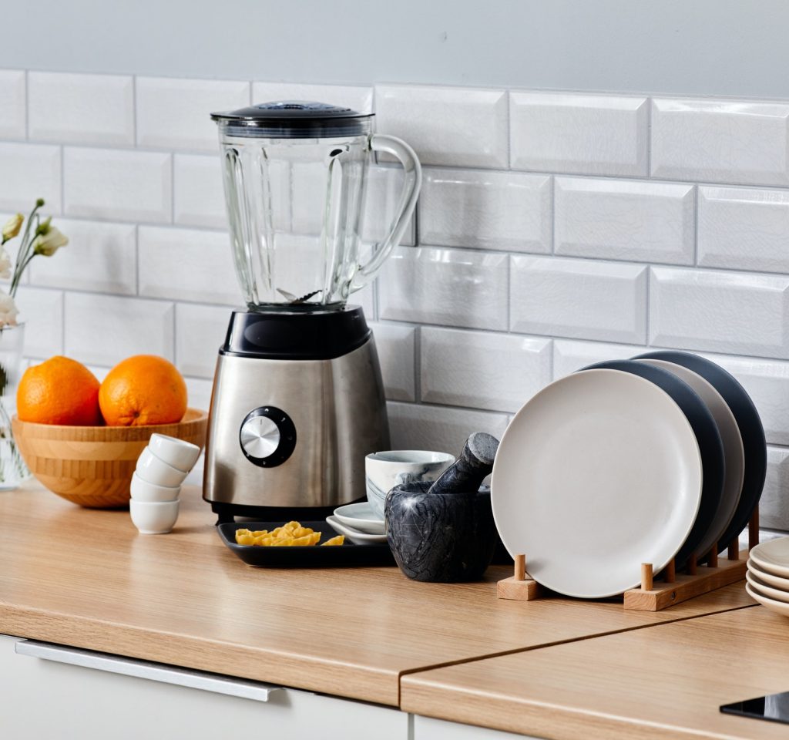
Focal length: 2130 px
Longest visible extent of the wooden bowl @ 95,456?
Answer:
It's 0.18 metres long.
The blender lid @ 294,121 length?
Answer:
Approximately 0.15 metres.
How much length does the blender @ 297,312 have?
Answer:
I'd guess 0.41 metres.
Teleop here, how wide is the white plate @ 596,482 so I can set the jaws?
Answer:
I'd put it at 0.20 metres.
